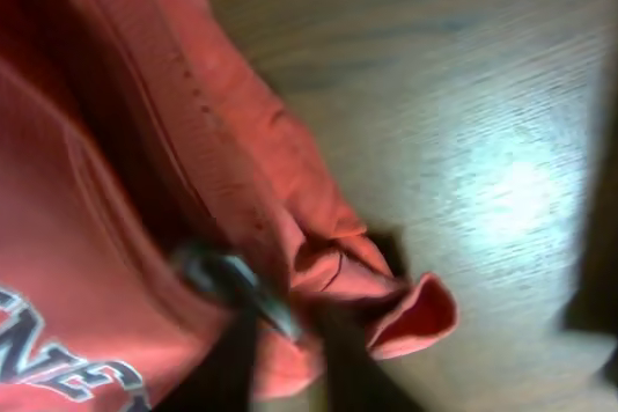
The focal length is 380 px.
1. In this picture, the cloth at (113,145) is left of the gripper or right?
left
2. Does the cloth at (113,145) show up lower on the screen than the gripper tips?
no
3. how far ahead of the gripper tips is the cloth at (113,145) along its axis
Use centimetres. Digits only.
7.5
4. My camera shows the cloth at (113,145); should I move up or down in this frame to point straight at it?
up
